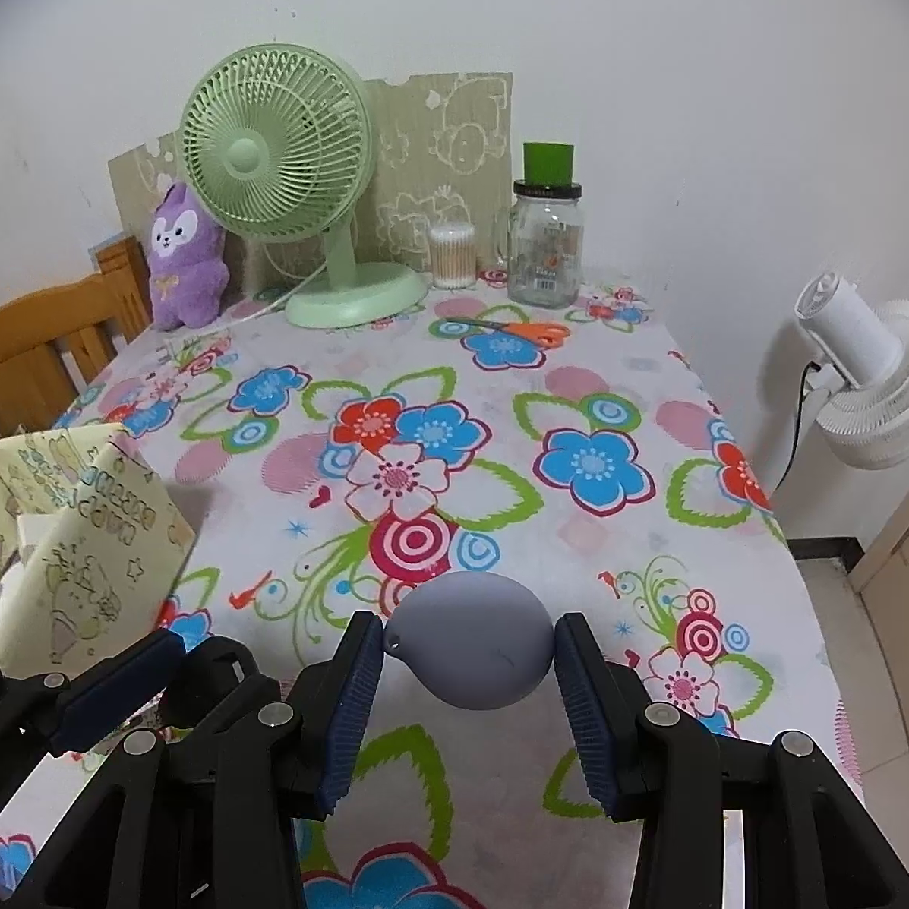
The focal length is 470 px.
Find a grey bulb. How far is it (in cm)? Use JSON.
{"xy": [473, 636], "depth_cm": 11.7}
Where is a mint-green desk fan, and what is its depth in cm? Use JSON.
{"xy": [275, 143], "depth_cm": 28.2}
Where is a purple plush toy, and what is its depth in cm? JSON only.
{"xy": [187, 266], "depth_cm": 46.5}
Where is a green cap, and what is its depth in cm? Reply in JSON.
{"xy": [545, 159], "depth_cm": 36.5}
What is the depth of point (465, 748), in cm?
18.6
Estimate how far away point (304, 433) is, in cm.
33.9
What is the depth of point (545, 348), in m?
0.41
